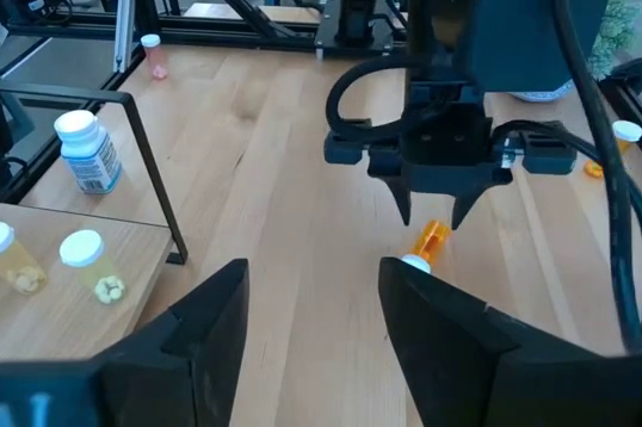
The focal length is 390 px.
In the real world, how wide is the white cap at (80, 249)? About 1.1 in
which of the small translucent orange-pink bottle at (149, 41) and the white cap at (80, 249) does the camera see from farther away The small translucent orange-pink bottle
